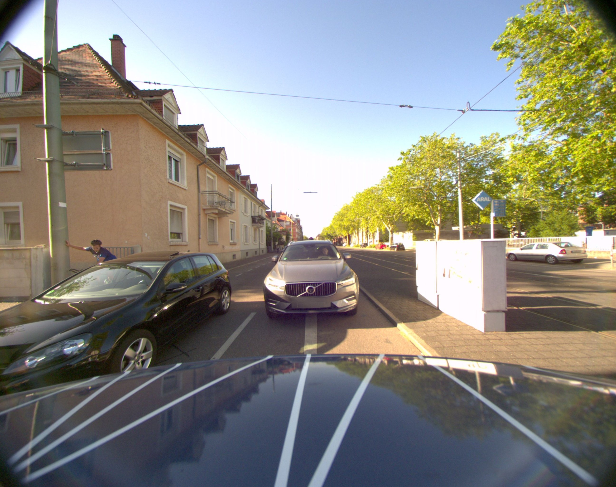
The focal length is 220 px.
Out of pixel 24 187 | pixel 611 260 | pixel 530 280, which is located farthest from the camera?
pixel 611 260

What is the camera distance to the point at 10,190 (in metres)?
9.22

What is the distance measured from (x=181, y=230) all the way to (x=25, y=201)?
5.83 meters

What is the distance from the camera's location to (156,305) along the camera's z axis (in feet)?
9.62

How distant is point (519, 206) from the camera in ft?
131

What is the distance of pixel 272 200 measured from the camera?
38.7 meters

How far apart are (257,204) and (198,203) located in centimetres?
1573

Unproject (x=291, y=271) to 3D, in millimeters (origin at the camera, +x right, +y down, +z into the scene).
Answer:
(-403, 564, 4789)

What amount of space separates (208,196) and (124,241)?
7473mm

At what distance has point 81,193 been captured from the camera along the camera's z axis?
9.19 meters

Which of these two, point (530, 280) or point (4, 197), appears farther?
point (4, 197)

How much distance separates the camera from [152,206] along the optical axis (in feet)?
32.9

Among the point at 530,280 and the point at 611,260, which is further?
the point at 611,260

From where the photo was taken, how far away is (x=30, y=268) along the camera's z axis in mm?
5772

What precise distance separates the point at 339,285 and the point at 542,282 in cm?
826

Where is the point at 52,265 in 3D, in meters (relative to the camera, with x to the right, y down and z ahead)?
(-6.85, 0.53, 5.77)

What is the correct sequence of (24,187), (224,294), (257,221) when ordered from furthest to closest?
(257,221) → (24,187) → (224,294)

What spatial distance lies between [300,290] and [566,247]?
19.0 meters

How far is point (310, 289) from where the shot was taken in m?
3.76

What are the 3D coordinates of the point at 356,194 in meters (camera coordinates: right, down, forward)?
(13.14, -14.27, 59.70)

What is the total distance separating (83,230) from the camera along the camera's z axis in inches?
362

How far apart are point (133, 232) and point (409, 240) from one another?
45.9 meters

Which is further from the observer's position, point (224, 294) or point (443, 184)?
point (443, 184)
